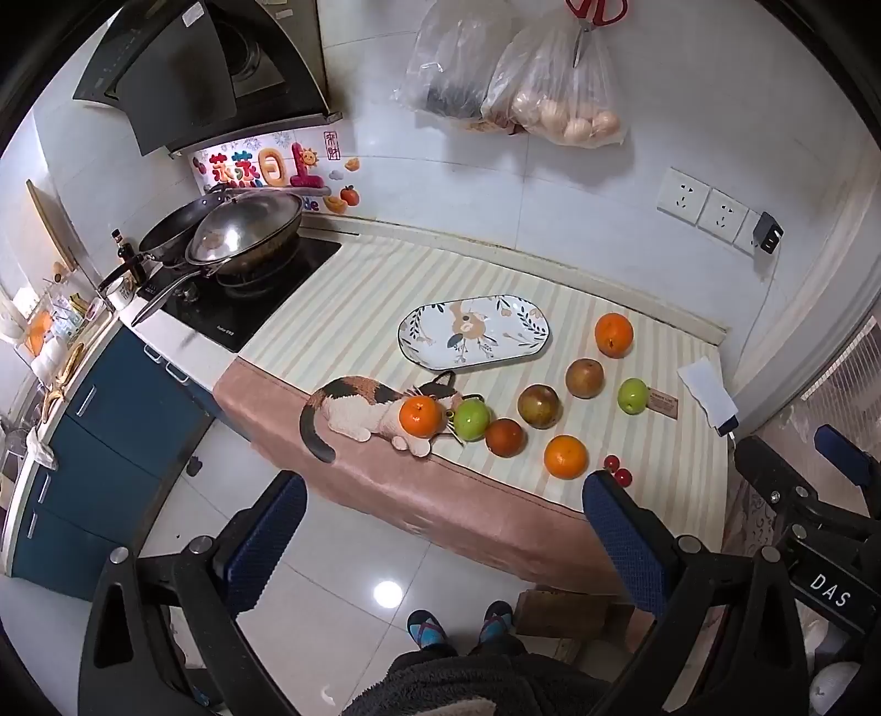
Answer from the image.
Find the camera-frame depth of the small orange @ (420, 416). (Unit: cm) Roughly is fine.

49 centimeters

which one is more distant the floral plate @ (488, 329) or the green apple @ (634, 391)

the floral plate

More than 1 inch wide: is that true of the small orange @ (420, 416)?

yes

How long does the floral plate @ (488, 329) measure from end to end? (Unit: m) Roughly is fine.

0.28 meters

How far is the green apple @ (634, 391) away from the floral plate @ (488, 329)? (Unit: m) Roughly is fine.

0.29 meters

